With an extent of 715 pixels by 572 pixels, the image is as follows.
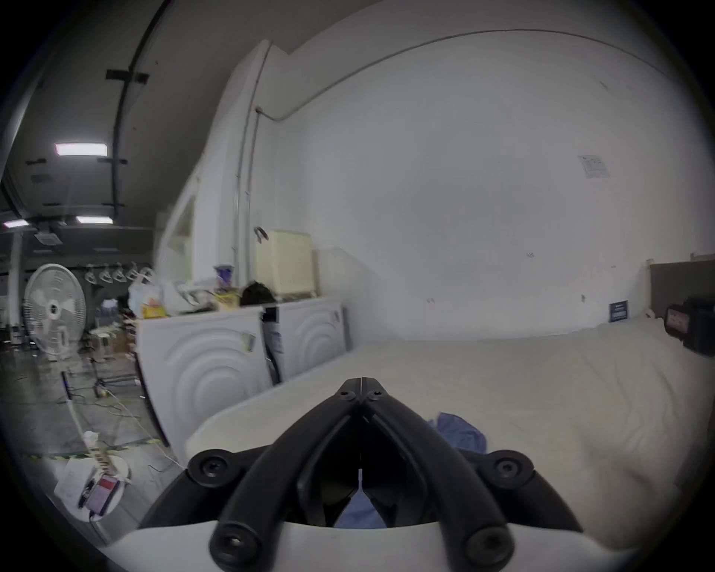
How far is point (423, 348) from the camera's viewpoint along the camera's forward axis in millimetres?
1077

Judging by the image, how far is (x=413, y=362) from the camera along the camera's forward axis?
895 mm

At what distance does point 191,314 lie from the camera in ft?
2.175

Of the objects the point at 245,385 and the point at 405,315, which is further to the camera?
the point at 405,315

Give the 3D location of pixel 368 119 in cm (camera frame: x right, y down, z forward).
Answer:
(8.6, -142.9, 144.8)

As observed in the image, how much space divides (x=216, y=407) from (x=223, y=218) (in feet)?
5.226

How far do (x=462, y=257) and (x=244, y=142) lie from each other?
7.790 ft

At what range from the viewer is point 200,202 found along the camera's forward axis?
73.06 inches

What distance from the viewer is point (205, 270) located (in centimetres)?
169.0

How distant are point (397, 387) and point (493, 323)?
77.2cm

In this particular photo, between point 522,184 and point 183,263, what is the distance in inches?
209.64

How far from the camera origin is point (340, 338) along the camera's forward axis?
4.659 feet

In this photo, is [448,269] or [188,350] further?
[448,269]

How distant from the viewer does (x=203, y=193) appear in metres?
1.826

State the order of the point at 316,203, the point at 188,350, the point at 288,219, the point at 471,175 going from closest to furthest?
1. the point at 188,350
2. the point at 471,175
3. the point at 316,203
4. the point at 288,219

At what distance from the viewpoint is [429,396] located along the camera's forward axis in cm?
57.9

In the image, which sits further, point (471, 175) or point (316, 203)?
point (316, 203)

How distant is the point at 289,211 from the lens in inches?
77.19

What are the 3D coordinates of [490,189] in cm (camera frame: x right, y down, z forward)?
(79.9, -58.5, 103.4)

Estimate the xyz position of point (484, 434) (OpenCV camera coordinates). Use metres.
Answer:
(0.287, 0.337, 0.349)

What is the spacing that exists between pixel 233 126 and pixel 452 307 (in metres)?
2.704

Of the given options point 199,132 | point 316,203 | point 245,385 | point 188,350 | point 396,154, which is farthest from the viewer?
point 199,132

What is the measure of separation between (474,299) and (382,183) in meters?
1.010
